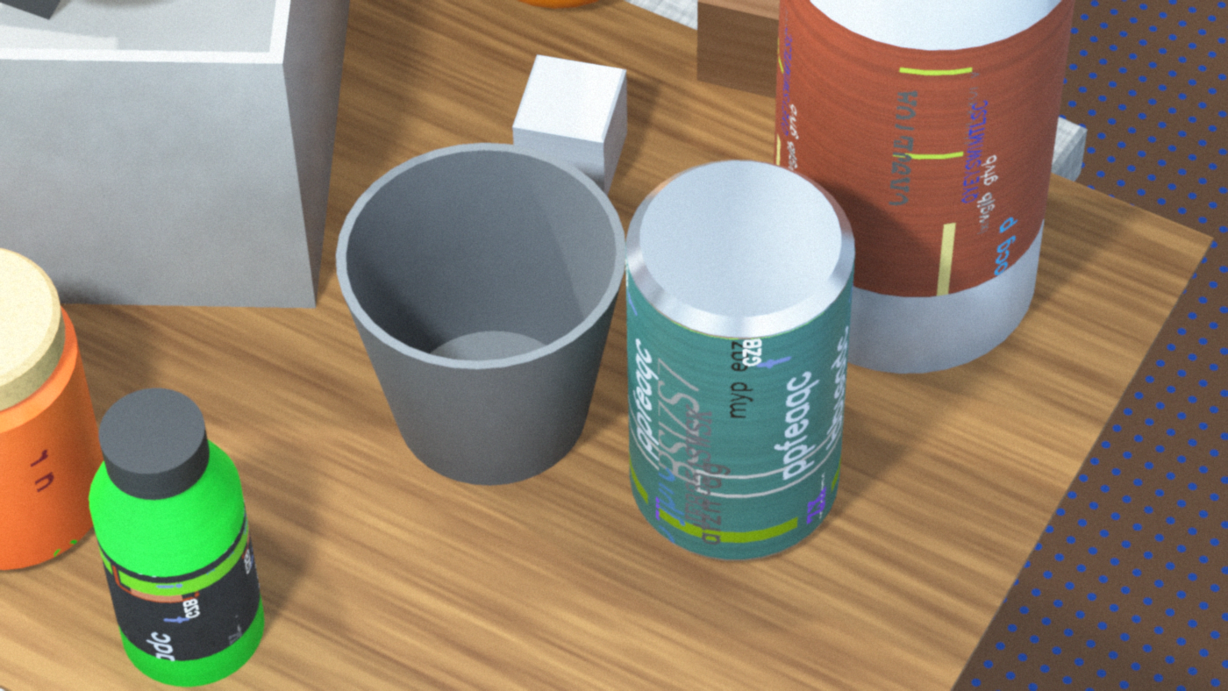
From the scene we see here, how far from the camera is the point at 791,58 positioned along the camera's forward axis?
1006mm

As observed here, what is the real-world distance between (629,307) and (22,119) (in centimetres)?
20.4

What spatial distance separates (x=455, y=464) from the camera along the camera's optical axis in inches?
41.36

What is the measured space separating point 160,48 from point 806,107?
272mm

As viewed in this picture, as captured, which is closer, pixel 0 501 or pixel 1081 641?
pixel 0 501

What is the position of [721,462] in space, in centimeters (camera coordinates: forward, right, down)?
(99.6, 3.2, 3.5)

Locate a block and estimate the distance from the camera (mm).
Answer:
(575, 116), 1109 mm

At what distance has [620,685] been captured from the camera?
3.331 ft

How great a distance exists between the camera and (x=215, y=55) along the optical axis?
1011 mm

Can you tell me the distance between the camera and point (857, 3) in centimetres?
95.7

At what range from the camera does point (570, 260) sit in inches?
41.59

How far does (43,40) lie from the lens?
1175mm

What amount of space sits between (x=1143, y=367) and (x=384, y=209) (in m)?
1.22

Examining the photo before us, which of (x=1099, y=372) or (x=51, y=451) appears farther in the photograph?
(x=1099, y=372)

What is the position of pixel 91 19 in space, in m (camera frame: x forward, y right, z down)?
(1.180, -0.184, -0.115)

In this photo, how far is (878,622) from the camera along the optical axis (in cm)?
102.8

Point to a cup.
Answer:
[484, 294]

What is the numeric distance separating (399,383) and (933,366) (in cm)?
18.1

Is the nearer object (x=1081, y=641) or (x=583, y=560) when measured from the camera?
(x=583, y=560)
